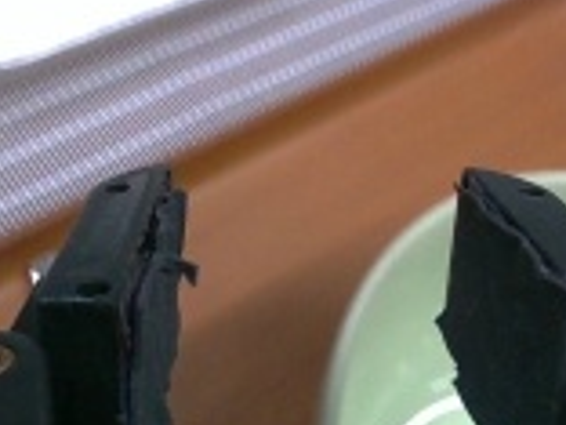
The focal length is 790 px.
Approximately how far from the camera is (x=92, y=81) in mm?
229

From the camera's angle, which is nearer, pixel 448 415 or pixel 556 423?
pixel 556 423

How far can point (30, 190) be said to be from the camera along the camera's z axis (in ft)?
0.675

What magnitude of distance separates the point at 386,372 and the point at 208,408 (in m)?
0.043

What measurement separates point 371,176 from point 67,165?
0.087m

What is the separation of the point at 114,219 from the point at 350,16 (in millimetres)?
198

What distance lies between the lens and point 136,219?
0.301ft

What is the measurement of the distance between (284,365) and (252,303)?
0.058 ft

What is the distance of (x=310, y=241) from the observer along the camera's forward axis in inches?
8.47

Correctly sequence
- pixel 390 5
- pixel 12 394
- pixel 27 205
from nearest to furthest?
pixel 12 394, pixel 27 205, pixel 390 5

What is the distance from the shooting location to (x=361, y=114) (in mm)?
245

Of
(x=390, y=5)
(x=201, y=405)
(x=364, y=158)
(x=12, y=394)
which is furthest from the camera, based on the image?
(x=390, y=5)

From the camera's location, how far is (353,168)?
0.763ft

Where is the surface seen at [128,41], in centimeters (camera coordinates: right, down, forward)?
(-4.8, -5.2, 24.0)

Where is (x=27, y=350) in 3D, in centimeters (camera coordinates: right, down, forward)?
(-2.4, 1.3, 7.2)

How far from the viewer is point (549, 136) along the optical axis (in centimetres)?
26.1

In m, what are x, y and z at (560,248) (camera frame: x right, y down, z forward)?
(0.029, 0.004, 0.085)

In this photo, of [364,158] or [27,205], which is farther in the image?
[364,158]

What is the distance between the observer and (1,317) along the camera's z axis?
0.182m

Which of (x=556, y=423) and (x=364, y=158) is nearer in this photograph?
(x=556, y=423)

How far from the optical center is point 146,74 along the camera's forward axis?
0.236 m

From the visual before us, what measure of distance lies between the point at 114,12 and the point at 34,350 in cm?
18.9
